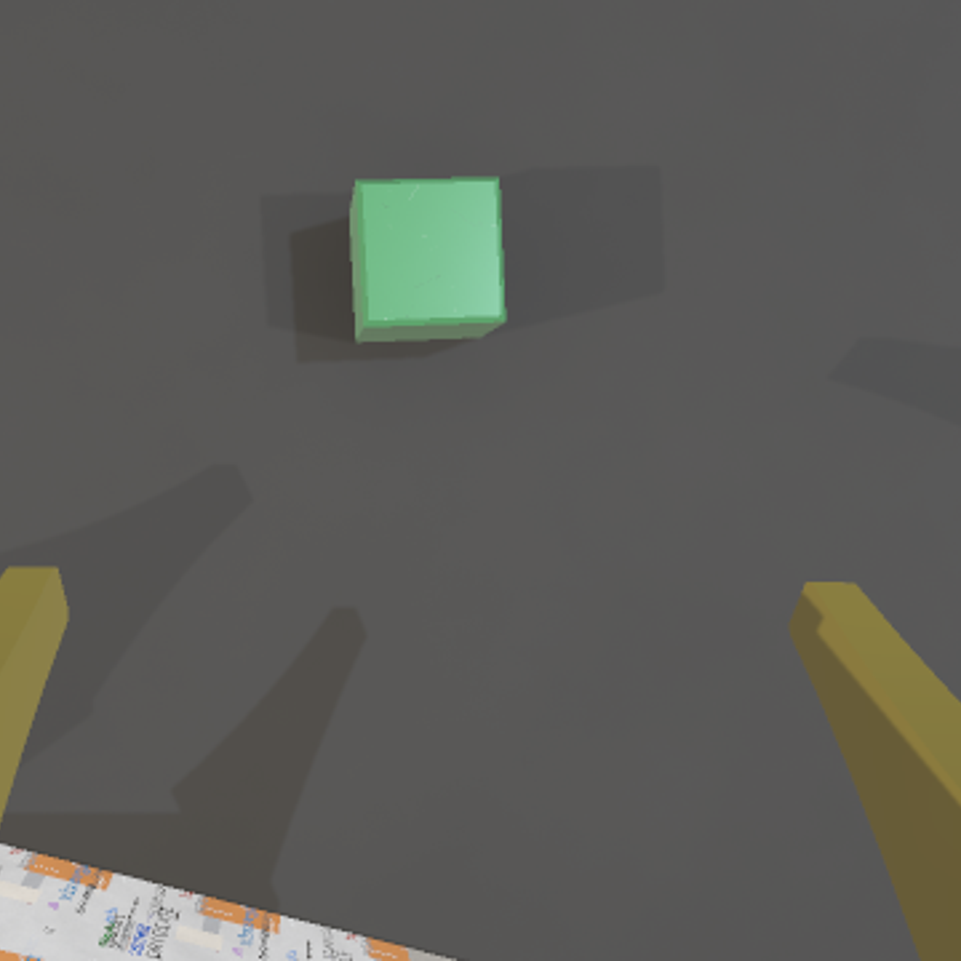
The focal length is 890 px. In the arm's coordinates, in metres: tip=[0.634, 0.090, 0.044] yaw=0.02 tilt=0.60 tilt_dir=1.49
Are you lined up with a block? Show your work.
Block: pixel (425, 257)
Where the gripper would land if it went straight down: (372, 522)
Gap right in the image ≈ 0.008 m
Gap up in the image ≈ 0.067 m
Image right, in the arm's axes = (cos(yaw), sin(yaw)) = (cos(0.02), sin(0.02)) = (1.000, 0.020)
Image up, in the arm's axes = (-sin(yaw), cos(yaw)) = (-0.020, 1.000)
Move = gap right × image right + gap up × image up = 0.008 × (1.000, 0.020) + 0.067 × (-0.020, 1.000) = (0.007, 0.067) m
Goal = tip + move = (0.634, 0.090) + (0.007, 0.067) = (0.641, 0.157) m
Distance to move = √(0.007² + 0.067²) = 0.067 m
Lined up (within 0.02 m)? 0.067 ≥ 0.02, so no
